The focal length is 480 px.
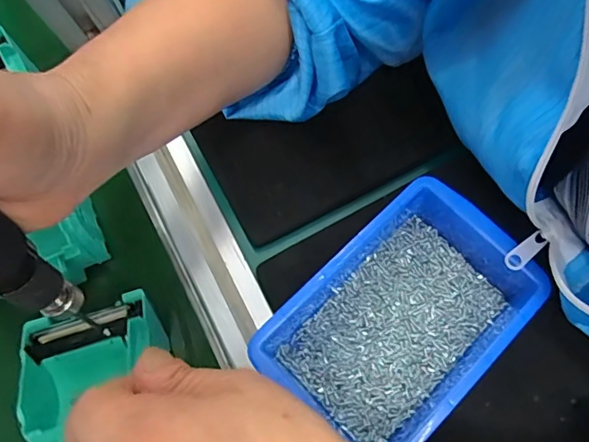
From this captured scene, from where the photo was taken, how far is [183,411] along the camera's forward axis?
0.194m

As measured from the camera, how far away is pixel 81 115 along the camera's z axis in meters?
0.205

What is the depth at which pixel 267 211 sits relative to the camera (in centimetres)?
33.3

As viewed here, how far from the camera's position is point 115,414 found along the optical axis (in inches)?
7.91

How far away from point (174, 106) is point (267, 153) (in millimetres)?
99

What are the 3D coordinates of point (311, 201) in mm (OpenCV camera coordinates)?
(13, -13, 334)

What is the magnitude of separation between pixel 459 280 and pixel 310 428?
14.2 cm

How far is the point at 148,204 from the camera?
0.353 metres

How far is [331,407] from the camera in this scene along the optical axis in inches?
10.64

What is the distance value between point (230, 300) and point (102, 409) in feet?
0.415

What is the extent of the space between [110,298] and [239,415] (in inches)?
7.20

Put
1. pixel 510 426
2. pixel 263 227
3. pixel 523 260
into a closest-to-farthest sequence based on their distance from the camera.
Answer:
pixel 523 260, pixel 510 426, pixel 263 227

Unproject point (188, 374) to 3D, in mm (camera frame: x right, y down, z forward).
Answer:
(-47, 70, 223)

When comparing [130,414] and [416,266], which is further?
[416,266]

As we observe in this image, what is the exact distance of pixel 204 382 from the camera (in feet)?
0.709

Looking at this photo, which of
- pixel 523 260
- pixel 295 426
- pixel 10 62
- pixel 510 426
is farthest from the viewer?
pixel 10 62

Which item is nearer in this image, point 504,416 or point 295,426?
point 295,426

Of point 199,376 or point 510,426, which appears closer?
point 199,376

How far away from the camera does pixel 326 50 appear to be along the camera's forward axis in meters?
0.274

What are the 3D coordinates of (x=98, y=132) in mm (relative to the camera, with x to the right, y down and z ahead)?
(-82, -38, 213)

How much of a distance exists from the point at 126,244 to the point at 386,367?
7.90 inches

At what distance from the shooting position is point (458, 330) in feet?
0.912

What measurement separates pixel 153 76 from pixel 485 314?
227 millimetres
